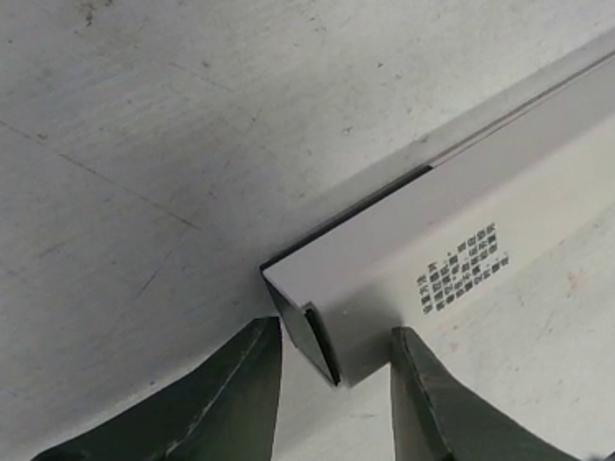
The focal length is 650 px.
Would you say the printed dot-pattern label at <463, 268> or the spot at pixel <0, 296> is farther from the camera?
The printed dot-pattern label at <463, 268>
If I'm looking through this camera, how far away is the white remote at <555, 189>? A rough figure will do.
16 centimetres
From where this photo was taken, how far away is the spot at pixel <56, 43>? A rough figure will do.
11 centimetres
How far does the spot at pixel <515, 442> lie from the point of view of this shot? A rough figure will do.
8 centimetres
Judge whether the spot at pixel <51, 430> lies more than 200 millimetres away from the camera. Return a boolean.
False
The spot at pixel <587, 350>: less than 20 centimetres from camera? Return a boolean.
False
